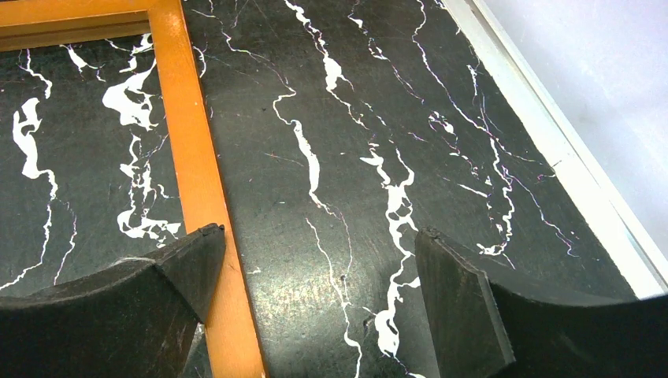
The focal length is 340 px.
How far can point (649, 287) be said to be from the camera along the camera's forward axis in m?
0.19

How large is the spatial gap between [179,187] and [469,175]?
0.16 meters

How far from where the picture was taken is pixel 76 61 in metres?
0.21

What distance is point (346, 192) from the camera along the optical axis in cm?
19.3

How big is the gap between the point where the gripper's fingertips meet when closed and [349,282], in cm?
4.0

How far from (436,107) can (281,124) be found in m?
0.10

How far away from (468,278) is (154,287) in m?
0.08

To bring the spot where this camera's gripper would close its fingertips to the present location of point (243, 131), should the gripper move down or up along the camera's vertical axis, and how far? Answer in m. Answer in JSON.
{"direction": "up", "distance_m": 0.054}

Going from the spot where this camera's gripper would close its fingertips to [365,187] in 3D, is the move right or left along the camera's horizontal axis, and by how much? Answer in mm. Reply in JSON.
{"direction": "right", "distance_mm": 25}

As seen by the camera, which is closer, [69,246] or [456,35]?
[69,246]

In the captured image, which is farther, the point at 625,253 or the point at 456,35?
the point at 456,35

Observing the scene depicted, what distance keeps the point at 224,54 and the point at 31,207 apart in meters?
0.14

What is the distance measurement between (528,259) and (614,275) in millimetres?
51

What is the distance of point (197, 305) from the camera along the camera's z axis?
119mm

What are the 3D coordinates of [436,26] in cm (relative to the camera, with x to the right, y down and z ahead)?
(7.8, -12.7, 26.0)

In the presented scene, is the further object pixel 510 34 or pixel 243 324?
pixel 510 34

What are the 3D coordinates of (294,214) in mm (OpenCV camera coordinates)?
(-22, 12, 184)

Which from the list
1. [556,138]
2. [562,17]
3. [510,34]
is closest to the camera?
[556,138]

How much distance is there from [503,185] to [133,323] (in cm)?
20.1

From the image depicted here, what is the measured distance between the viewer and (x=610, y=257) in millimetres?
198

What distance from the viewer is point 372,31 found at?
0.815ft

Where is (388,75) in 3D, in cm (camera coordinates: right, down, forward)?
(3.7, -8.0, 23.3)

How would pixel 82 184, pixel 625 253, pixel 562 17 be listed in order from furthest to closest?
pixel 562 17 > pixel 625 253 > pixel 82 184

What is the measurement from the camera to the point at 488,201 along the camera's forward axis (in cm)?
20.3

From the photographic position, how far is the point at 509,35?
29.8 cm

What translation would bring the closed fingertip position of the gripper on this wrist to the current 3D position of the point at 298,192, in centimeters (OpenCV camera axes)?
(-1.2, -1.8, 4.0)

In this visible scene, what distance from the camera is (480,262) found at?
3.86 inches
